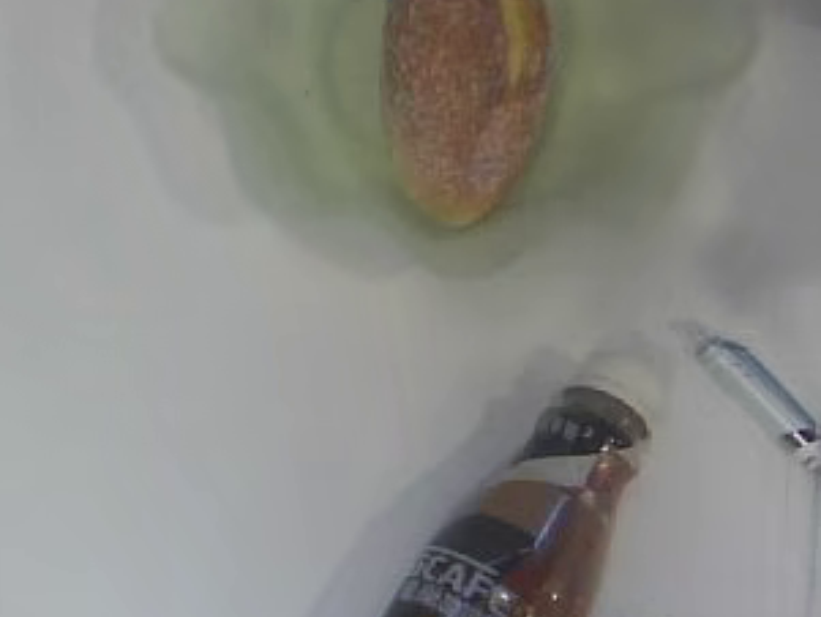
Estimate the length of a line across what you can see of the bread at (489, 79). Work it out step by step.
True size ≈ 6.0 cm
Endpoints: (383, 79), (549, 79)
Size in pixels = 549 − 383 = 166 px
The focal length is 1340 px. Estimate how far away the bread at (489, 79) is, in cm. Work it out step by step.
Depth = focal length × true size ÷ size in pixels = 1340 × 6.0 ÷ 166 = 48.4 cm
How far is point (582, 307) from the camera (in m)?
0.514
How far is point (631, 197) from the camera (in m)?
0.527
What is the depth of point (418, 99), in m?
0.480
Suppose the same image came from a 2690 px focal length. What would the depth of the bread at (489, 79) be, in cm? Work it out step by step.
Depth = focal length × true size ÷ size in pixels = 2690 × 6.0 ÷ 166 = 97.2 cm
